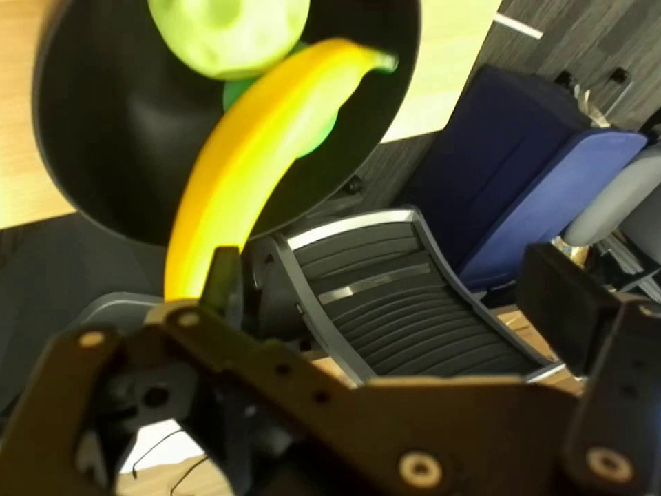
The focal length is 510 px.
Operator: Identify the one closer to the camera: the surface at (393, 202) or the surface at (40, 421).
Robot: The surface at (40, 421)
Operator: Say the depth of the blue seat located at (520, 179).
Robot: 152.6 centimeters
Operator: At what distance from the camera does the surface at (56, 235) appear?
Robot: 103.7 centimeters
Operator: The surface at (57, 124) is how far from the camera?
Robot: 20.3 centimeters
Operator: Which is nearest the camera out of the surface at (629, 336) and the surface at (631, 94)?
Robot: The surface at (629, 336)
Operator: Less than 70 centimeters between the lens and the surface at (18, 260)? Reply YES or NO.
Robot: NO
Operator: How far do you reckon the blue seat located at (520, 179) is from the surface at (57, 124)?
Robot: 149.0 centimeters
